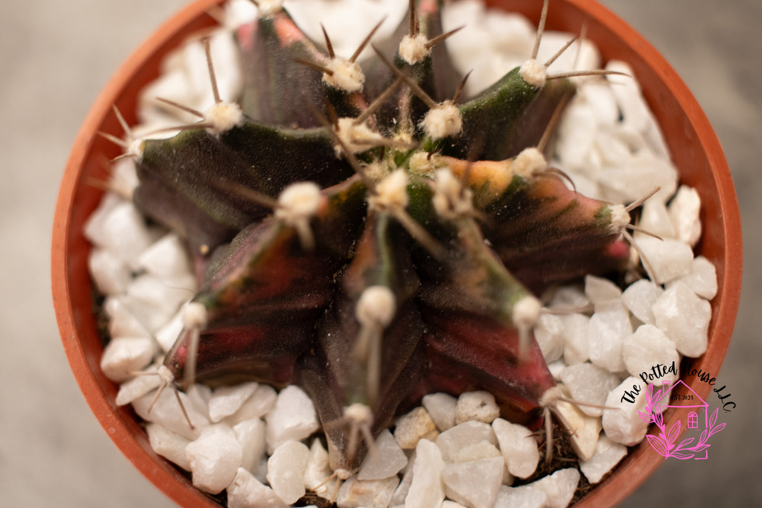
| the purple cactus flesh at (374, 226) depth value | 0.088 meters. |
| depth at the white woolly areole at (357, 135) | 0.091 meters. |
